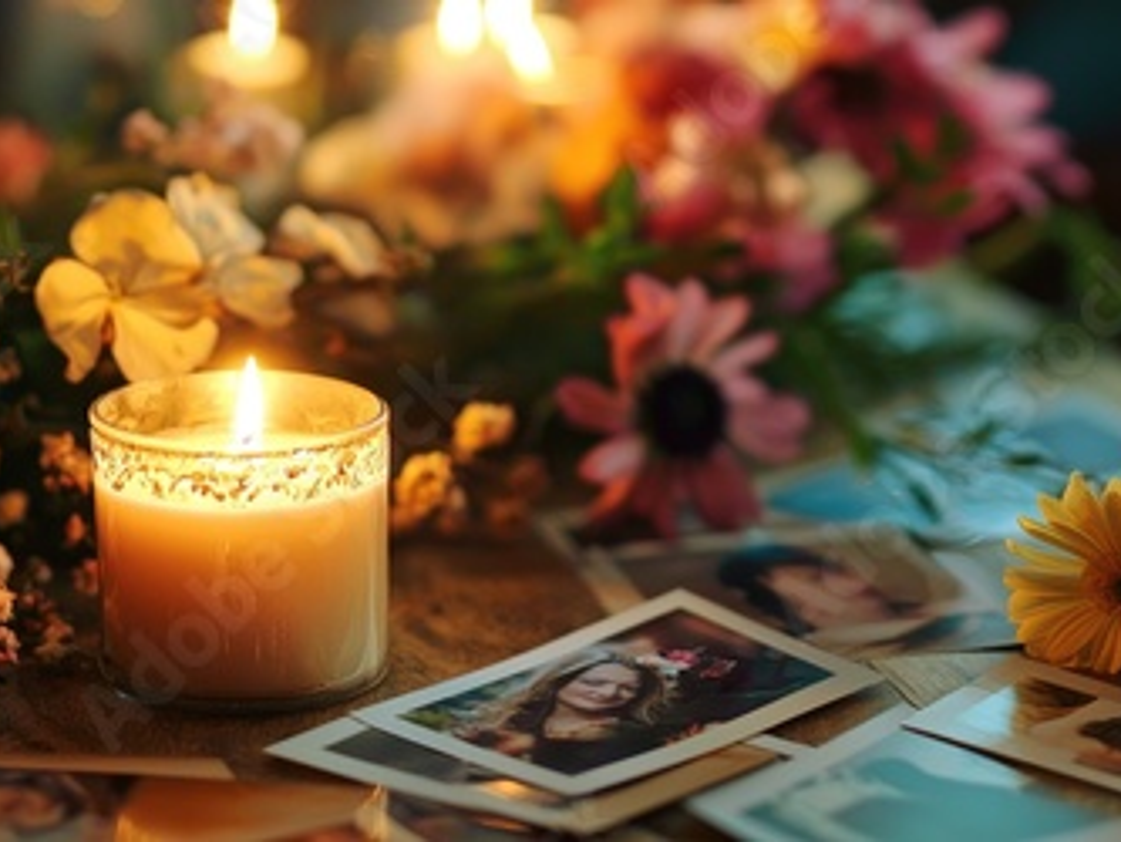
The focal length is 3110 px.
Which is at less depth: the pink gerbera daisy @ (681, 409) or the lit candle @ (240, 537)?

The lit candle.

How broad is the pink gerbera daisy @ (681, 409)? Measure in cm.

7.6 centimetres.

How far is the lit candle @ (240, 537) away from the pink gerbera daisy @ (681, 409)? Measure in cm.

20.7 centimetres.

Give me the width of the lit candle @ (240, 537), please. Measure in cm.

7.3 centimetres.

